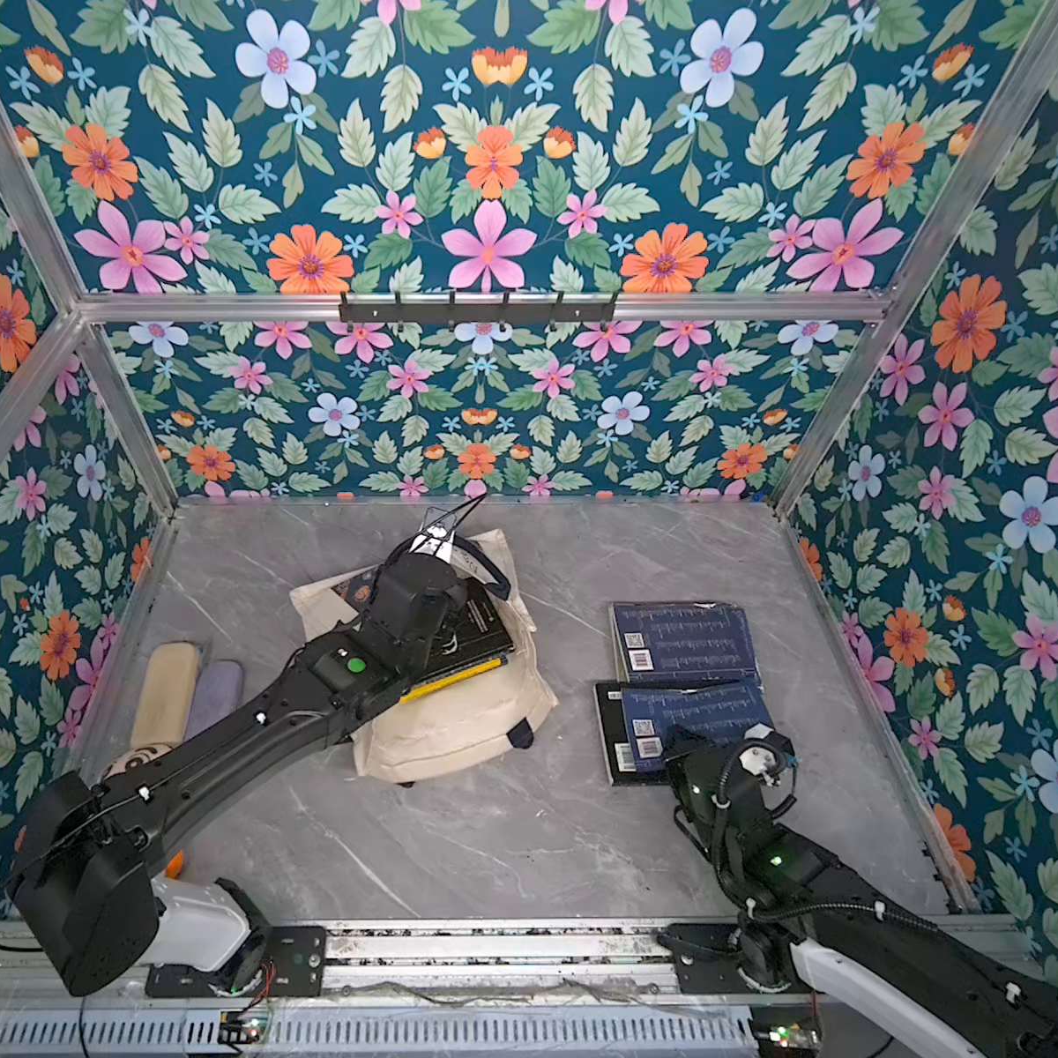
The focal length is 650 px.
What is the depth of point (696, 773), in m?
0.666
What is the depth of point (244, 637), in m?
1.046
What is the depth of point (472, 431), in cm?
115.7
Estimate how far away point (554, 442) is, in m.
1.163
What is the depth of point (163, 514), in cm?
126.2
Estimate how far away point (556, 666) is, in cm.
101.2
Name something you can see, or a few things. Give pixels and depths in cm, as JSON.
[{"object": "dark blue barcode book", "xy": [695, 640], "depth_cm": 97.2}, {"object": "beige glasses case", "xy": [171, 678], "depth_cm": 95.4}]
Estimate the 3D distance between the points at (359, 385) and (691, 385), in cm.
55.5
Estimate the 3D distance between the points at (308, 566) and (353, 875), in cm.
51.8
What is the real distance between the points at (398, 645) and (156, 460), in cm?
81.4
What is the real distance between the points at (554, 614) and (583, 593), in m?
0.069
